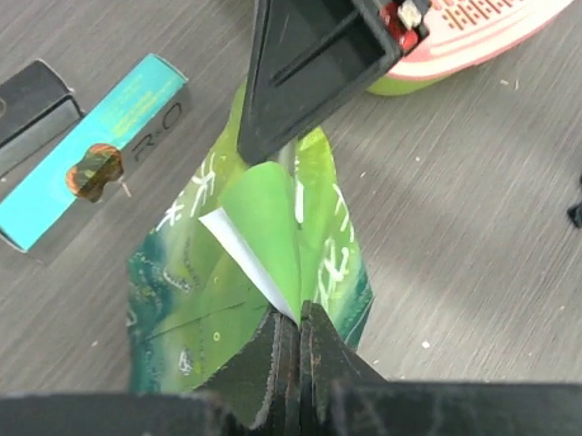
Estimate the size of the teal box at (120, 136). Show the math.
Physical span ~ 18.8 cm
Opposite edges: (11, 245), (182, 75)
Span in pixels = sqrt((182 - 11)**2 + (245 - 75)**2) = 241 px
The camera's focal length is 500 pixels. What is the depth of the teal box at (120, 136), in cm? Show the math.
Depth = focal length * physical span / span in pixels = 500 * 18.8 / 241 = 39.0 cm
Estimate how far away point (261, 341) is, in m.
0.107
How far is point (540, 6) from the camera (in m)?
0.421
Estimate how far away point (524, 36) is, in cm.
42.1
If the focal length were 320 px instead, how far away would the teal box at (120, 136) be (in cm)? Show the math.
Depth = focal length * physical span / span in pixels = 320 * 18.8 / 241 = 25.0 cm
